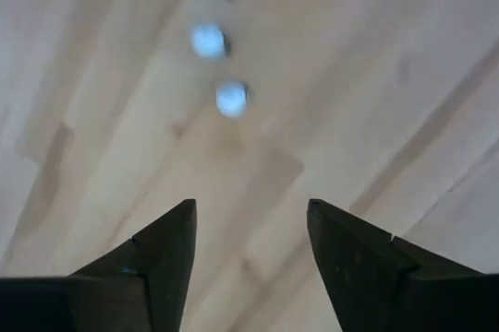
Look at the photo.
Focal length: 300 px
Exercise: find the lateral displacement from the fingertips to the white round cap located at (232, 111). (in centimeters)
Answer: 1.0 centimetres left or so.
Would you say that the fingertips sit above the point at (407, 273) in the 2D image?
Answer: Yes.
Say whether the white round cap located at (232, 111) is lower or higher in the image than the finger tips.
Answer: In the image, the white round cap located at (232, 111) appears higher than the finger tips.
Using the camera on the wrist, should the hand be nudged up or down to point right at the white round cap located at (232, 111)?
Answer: Camera frame says up.
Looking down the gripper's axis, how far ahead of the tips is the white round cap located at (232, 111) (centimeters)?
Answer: About 7.5 centimetres.
